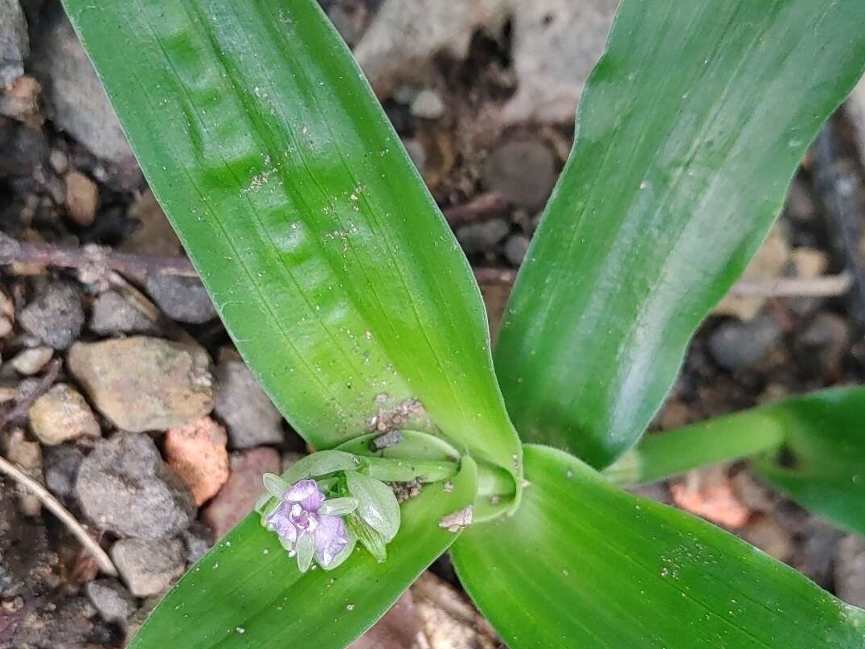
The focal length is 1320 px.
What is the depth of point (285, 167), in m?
0.147
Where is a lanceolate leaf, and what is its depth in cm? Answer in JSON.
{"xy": [247, 632], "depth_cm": 14.2}
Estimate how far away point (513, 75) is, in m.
0.199
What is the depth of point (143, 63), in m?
0.146
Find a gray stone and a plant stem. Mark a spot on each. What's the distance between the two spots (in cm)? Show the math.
Gray stone: at (79, 94), depth ≈ 17.5 cm
Plant stem: at (697, 446), depth ≈ 17.8 cm
Gap across the image ≈ 9.5 cm
Depth gap = 17.8 - 17.5 = 0.3 cm
Straight-line distance = √(gap across the image² + depth gap²) = √(9.5² + 0.3²) = 9.5 cm
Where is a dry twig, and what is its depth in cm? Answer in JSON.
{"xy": [53, 509], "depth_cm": 16.4}
